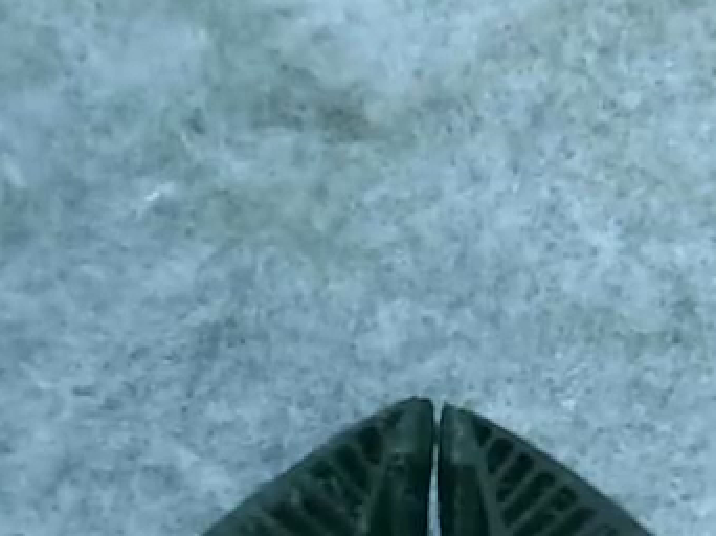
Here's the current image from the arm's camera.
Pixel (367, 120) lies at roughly 14.4 cm from the camera.
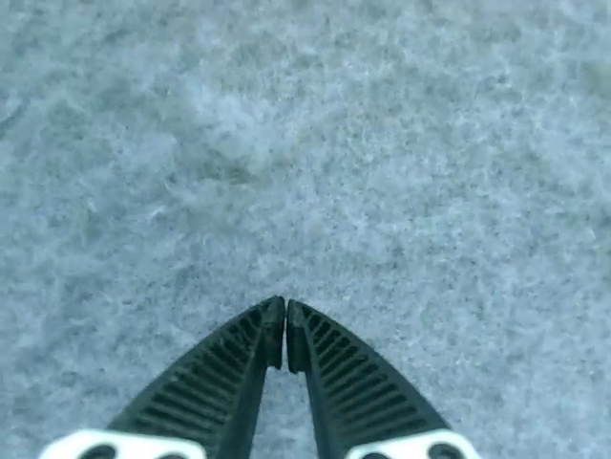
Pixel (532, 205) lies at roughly 13.7 cm from the camera.
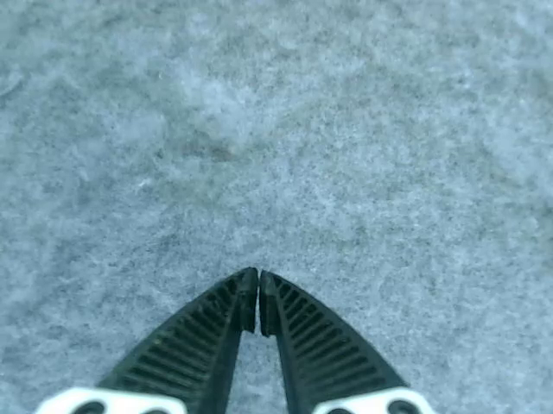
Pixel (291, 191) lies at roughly 14.0 cm from the camera.
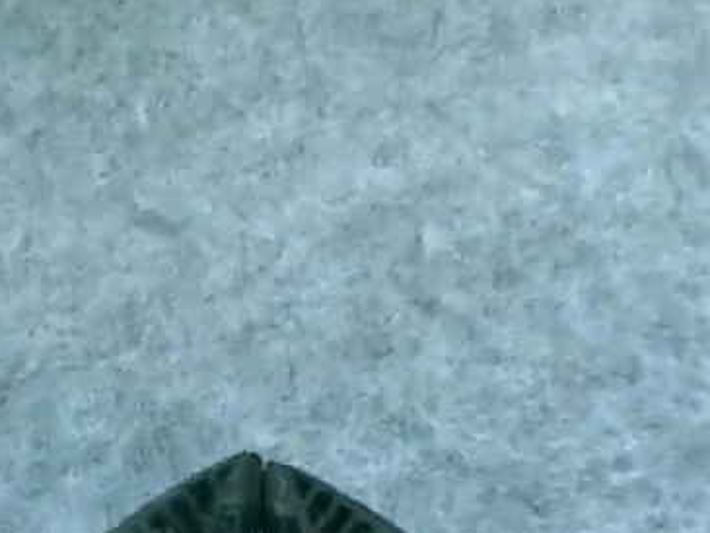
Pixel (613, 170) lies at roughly 17.9 cm from the camera.
